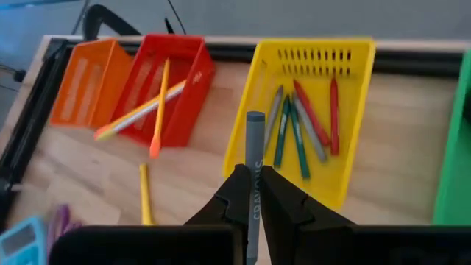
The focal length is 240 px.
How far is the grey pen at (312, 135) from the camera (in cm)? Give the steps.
Physical span ~ 8.6 cm
Opposite edges: (292, 93), (325, 161)
Apparent span = sqrt((325 - 292)**2 + (161 - 93)**2) = 76 px
Distance = focal length * physical span / apparent span = 240 * 8.6 / 76 = 27.2 cm
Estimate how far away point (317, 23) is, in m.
1.22
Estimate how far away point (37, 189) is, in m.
0.47
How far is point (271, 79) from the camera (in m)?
0.28
